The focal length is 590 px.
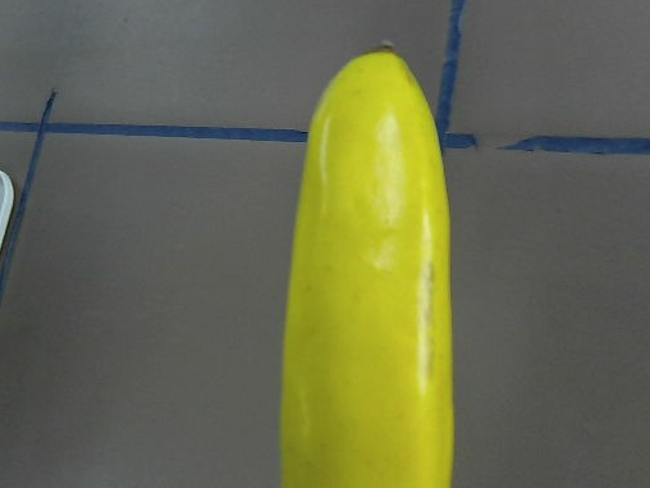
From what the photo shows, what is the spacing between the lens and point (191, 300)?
0.475 m

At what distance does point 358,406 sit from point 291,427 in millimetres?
19

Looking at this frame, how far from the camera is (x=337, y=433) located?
0.430 feet

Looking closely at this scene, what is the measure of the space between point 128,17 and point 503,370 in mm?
480

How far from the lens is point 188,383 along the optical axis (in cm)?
46.1

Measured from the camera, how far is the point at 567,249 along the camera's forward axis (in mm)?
361

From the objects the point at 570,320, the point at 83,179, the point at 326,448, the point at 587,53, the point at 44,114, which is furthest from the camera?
the point at 44,114

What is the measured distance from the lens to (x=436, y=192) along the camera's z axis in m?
0.147

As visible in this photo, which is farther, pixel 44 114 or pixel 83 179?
pixel 44 114

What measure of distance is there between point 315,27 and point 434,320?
0.392 meters

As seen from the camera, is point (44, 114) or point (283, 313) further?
point (44, 114)

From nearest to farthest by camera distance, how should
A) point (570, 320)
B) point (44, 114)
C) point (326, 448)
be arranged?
point (326, 448) → point (570, 320) → point (44, 114)

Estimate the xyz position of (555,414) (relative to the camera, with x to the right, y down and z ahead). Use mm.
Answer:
(132, 97, 347)

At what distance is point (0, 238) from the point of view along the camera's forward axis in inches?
23.18

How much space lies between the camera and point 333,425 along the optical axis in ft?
0.431

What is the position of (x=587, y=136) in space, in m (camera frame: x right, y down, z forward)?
(0.163, -0.067, 0.368)

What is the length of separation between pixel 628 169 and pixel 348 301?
0.286 metres

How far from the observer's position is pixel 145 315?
492 mm

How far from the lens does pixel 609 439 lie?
333 millimetres

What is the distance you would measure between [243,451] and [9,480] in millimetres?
246

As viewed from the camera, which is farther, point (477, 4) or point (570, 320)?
point (477, 4)

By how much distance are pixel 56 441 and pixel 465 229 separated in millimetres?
385

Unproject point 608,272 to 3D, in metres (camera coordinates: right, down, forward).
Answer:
(0.165, 0.016, 0.349)
